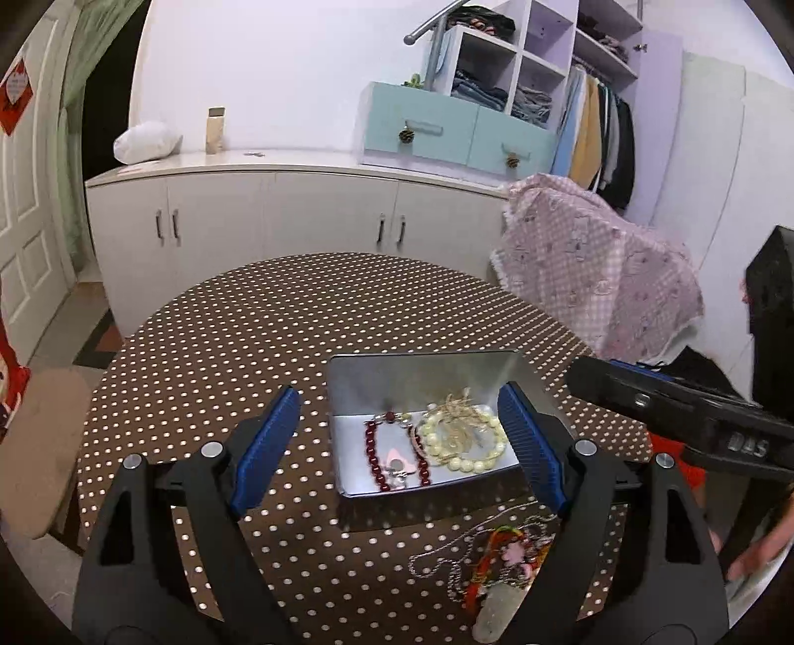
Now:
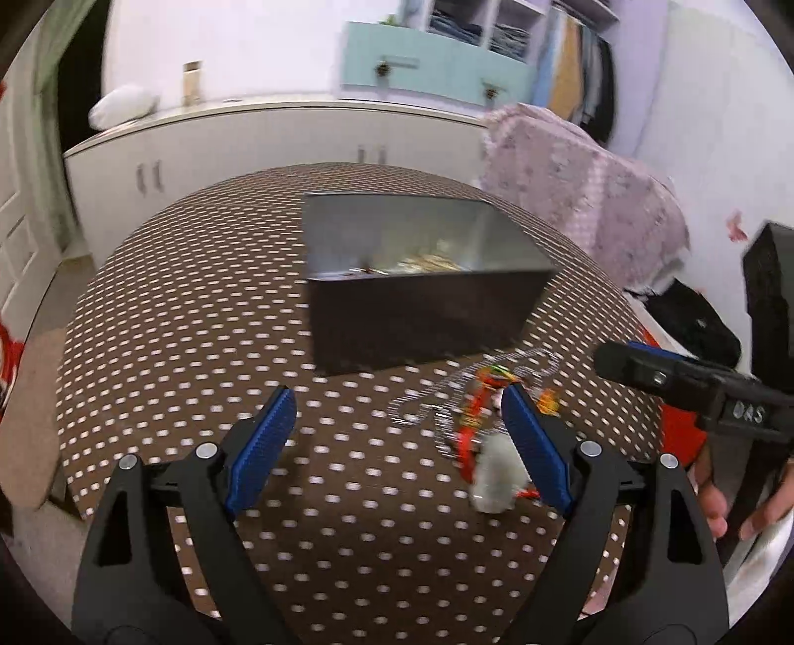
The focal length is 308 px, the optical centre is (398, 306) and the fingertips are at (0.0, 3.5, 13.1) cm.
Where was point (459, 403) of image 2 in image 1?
[470, 555]
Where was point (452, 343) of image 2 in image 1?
[469, 498]
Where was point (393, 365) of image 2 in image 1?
[412, 523]
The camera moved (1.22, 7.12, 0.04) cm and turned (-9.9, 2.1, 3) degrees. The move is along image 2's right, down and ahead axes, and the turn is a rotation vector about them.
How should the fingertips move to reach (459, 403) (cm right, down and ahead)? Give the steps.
Same point in image 1: (470, 555)
Lens distortion: too large to triangulate
Depth by eye ~ 16.5 cm
Right of the camera ~ 3.4 cm
Down from the camera ~ 5.5 cm
Offset = (right, down, depth) - fingertips = (3.4, 5.5, 16.5) - (0.0, 3.5, 13.1) = (3.4, 2.0, 3.4) cm
Between the fingers? no
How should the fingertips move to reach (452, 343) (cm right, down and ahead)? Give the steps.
Same point in image 1: (469, 498)
Lens distortion: too large to triangulate
Depth by eye ~ 17.7 cm
Right of the camera = (x - centre x) * depth / focal length = (452 - 398) * 17.7 / 308 = 3.1 cm
Down from the camera = (y - centre y) * depth / focal length = (343 - 306) * 17.7 / 308 = 2.1 cm
Offset = (right, down, depth) - fingertips = (3.1, 2.1, 17.7) - (0.0, 3.5, 13.1) = (3.1, -1.4, 4.6) cm
Between the fingers? no
